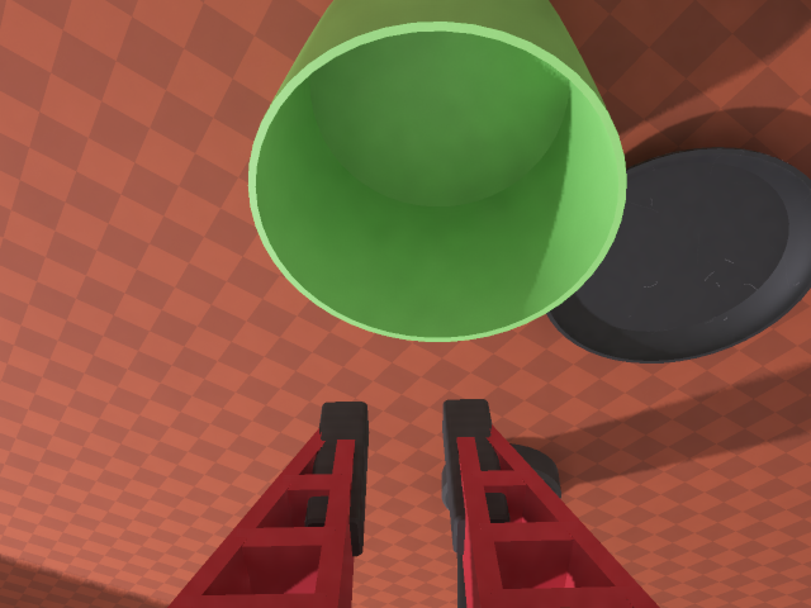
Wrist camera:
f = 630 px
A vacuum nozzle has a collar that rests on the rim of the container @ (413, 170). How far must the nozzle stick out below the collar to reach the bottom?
Approximately 9 cm.
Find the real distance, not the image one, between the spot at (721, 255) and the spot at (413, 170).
Approximately 17 cm.
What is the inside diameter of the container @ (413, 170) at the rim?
Approximately 12 cm.
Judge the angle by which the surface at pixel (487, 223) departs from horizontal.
Approximately 87°.
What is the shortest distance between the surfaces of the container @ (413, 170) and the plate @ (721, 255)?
Approximately 2 cm.
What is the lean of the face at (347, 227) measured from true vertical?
Approximately 3°.
